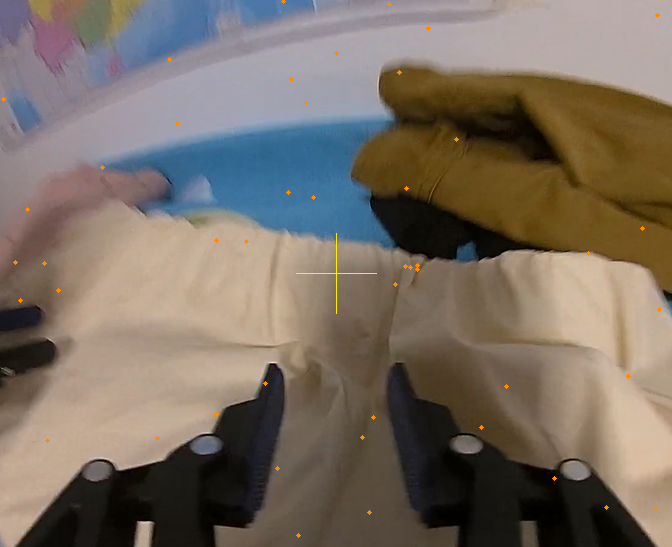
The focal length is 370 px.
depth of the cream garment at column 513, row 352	12 cm
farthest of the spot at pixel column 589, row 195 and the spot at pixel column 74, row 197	The spot at pixel column 74, row 197
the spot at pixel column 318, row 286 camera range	18 cm
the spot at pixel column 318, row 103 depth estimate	36 cm
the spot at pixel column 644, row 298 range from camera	12 cm
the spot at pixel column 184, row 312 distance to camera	19 cm
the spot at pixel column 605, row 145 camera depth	17 cm
